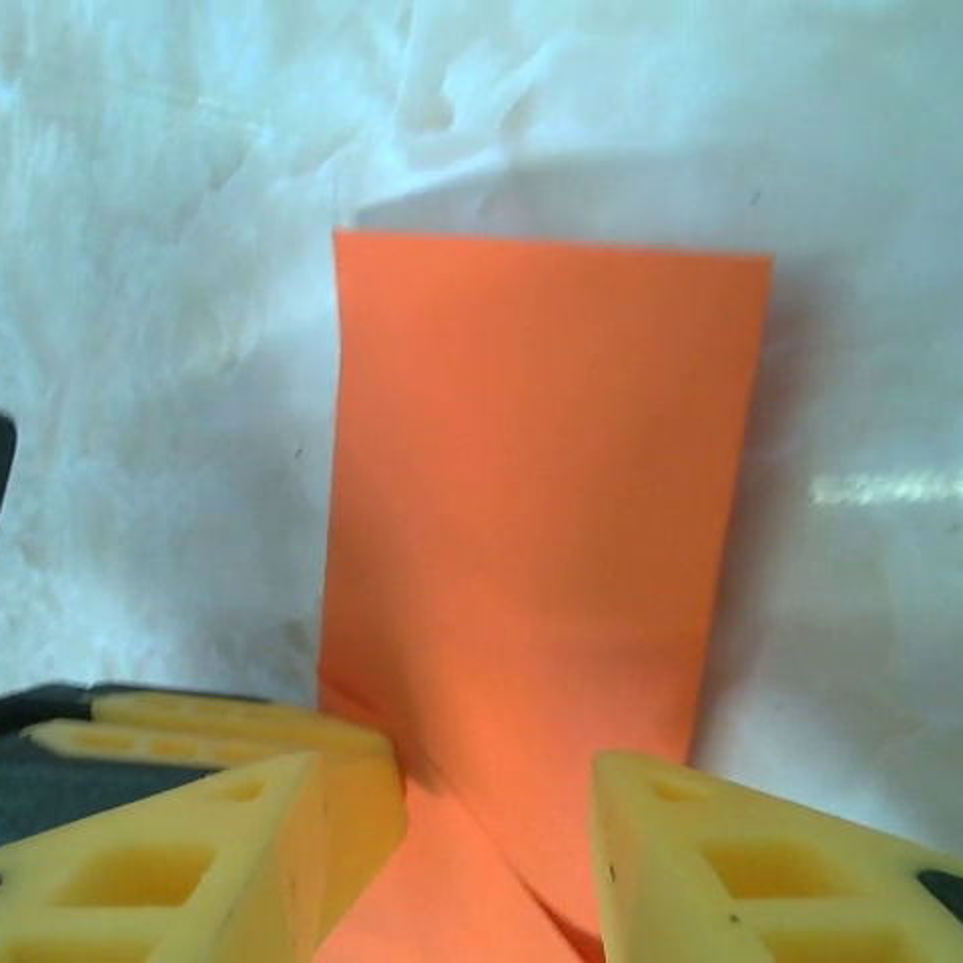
Straight-line range from the fingertips to the orange sheet at (x=546, y=396): 2 inches.
